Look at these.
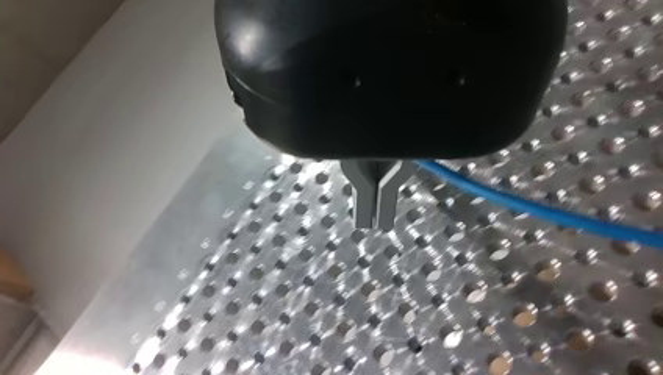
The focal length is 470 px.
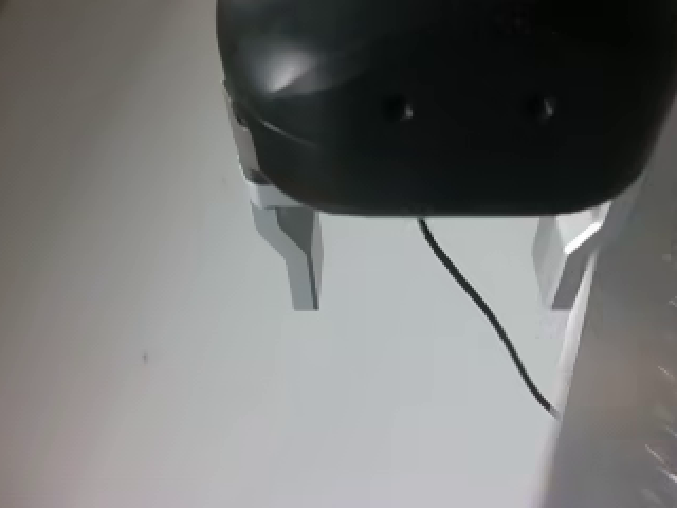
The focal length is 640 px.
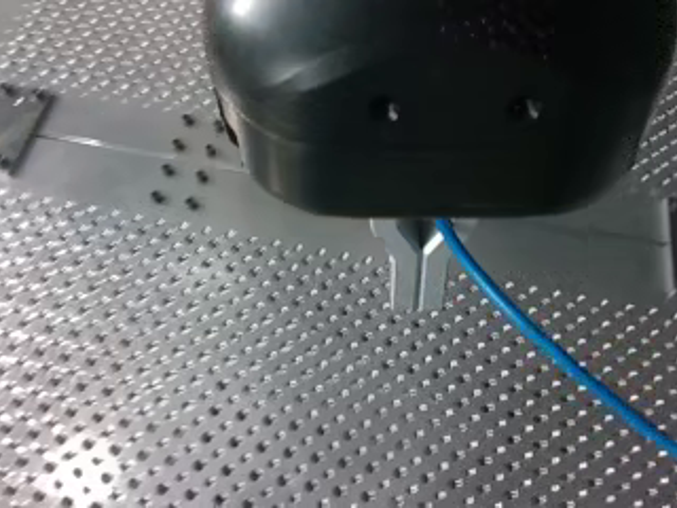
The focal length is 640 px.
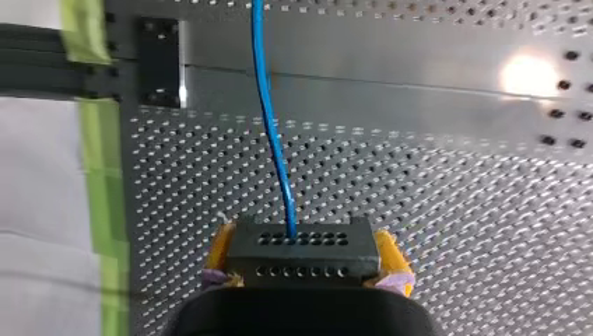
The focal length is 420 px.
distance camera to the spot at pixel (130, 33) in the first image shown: 6.6 feet
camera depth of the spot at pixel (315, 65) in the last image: 1.5 feet
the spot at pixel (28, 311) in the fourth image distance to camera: 2.1 feet
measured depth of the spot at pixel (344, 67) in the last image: 1.5 feet
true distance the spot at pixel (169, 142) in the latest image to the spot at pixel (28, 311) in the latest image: 1.2 feet
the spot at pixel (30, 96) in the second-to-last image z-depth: 2.0 feet
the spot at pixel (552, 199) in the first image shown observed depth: 0.6 feet
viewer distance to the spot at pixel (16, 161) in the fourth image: 1.8 feet
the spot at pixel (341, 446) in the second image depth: 3.6 feet
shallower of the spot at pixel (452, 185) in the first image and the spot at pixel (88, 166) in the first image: The spot at pixel (452, 185) in the first image
